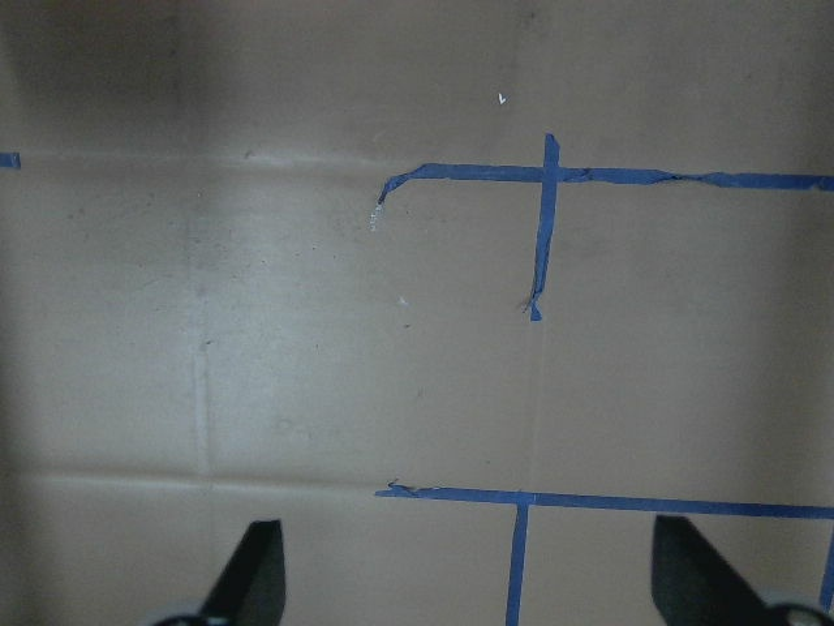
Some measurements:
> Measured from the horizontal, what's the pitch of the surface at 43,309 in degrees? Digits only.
0
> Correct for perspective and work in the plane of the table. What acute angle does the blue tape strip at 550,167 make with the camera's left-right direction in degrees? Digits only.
87
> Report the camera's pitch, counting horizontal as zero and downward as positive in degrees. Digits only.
77
